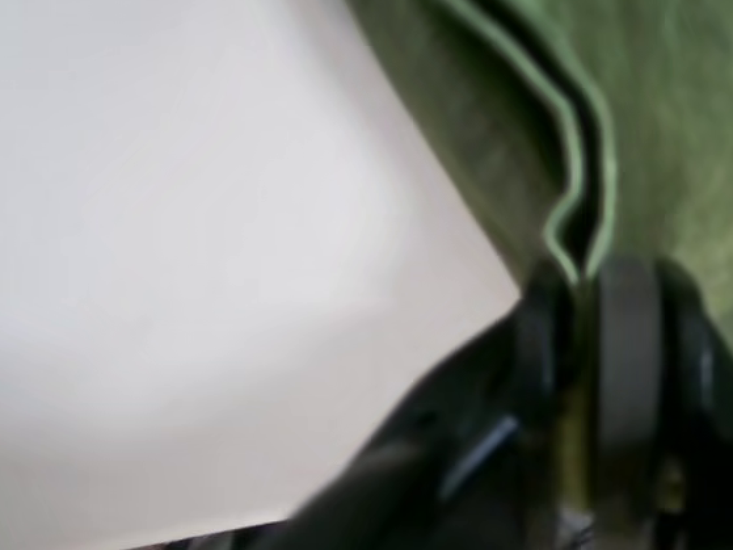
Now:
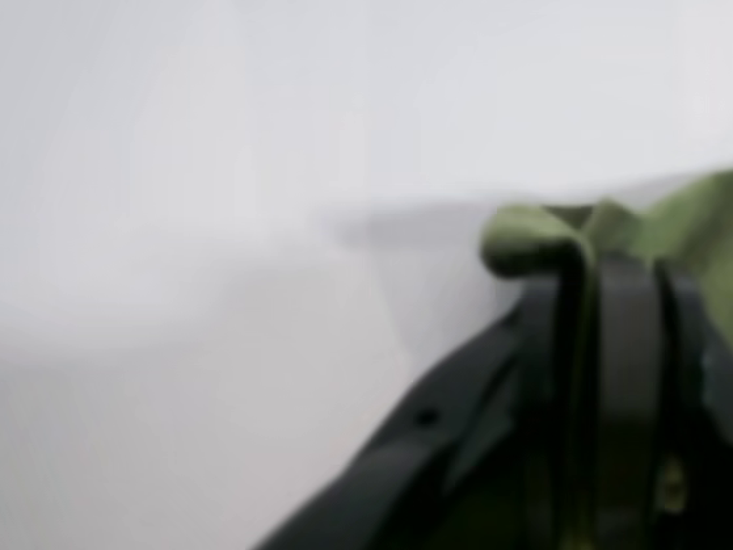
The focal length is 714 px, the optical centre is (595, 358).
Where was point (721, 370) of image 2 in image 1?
on the gripper
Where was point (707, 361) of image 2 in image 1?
on the gripper
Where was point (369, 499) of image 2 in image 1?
on the gripper
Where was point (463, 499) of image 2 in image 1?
on the gripper
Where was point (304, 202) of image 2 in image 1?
out of view
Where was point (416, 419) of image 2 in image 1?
on the gripper
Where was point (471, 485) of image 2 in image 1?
on the gripper
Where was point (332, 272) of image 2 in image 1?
out of view
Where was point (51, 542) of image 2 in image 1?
out of view
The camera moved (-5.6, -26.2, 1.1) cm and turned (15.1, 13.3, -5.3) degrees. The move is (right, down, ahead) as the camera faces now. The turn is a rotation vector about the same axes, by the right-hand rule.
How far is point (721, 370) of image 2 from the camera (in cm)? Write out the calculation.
In image 1: it moves with the camera, so can't triangulate
Depth ≈ 9.5 cm
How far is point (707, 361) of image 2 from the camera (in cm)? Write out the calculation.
In image 1: it moves with the camera, so can't triangulate
Depth ≈ 9.5 cm
